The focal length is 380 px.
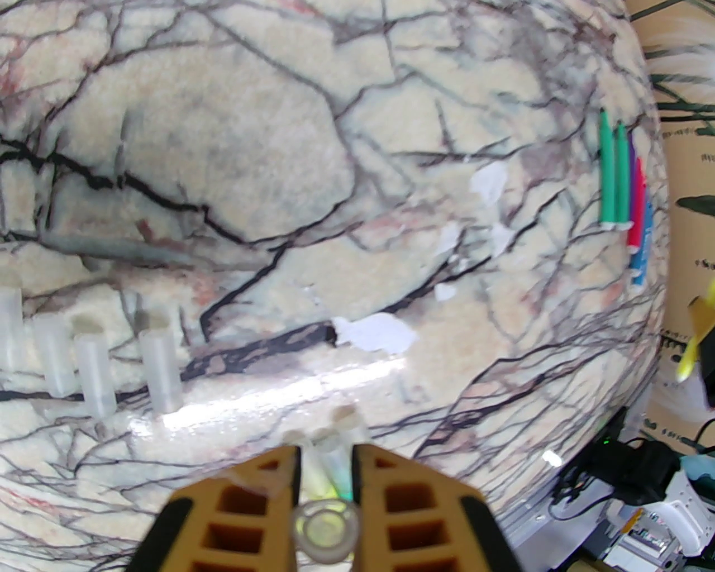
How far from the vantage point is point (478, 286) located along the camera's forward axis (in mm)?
214

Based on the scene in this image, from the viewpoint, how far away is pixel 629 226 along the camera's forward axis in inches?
11.61

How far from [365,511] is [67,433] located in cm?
15.8

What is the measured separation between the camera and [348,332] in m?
0.18

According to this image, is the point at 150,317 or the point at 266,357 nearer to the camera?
the point at 150,317

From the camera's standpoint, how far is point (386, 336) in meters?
0.19

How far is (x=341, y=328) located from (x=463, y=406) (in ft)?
0.38

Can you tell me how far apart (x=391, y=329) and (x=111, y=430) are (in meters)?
0.15

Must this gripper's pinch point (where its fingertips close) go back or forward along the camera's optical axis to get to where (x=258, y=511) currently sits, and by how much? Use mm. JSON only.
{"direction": "back", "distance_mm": 23}

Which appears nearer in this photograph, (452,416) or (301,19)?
(301,19)

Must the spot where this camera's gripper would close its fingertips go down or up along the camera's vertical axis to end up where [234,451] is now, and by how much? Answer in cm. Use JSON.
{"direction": "down", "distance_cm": 4.4}

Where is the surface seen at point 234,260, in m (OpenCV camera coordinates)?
(-0.039, -0.006, 0.157)

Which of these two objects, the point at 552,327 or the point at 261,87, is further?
the point at 552,327

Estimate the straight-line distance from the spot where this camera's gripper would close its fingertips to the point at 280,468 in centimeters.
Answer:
1.8

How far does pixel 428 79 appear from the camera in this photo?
0.592 feet

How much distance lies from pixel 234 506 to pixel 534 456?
34.1cm

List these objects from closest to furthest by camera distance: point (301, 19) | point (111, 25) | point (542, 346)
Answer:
point (111, 25) → point (301, 19) → point (542, 346)

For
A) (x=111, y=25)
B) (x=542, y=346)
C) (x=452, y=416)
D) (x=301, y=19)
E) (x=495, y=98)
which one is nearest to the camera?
(x=111, y=25)

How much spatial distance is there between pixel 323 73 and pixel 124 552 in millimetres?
296

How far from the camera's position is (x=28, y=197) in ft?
0.38

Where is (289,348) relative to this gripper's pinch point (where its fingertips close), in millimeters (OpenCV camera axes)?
(-11, -11, 81)

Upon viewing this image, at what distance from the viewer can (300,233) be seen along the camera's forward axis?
167 millimetres

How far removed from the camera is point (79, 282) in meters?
0.13

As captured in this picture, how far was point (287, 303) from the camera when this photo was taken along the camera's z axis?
16.9 centimetres

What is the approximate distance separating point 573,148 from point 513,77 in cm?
8.9

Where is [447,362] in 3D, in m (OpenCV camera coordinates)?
(0.074, 0.053, 0.213)

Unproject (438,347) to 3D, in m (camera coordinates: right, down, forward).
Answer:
(0.066, 0.042, 0.208)
